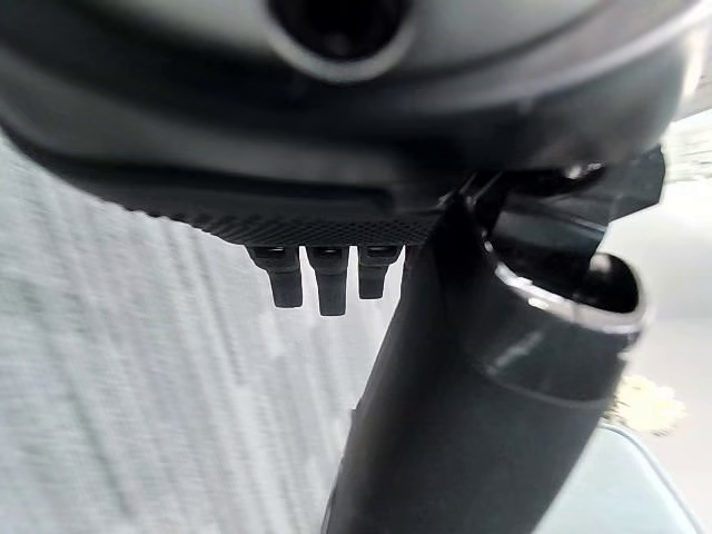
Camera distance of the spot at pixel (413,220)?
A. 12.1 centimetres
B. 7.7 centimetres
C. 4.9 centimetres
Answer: B. 7.7 centimetres
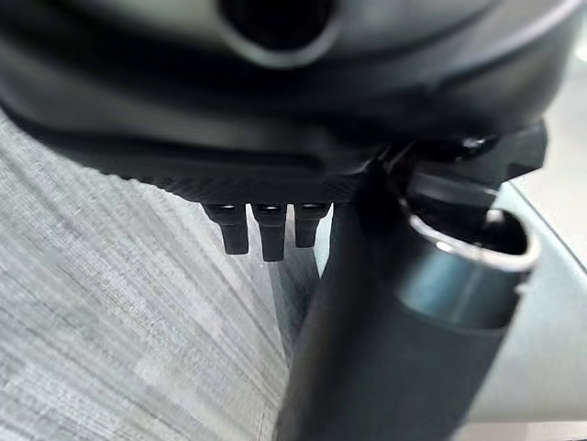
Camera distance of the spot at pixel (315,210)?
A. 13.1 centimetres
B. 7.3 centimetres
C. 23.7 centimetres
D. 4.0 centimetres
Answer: A. 13.1 centimetres
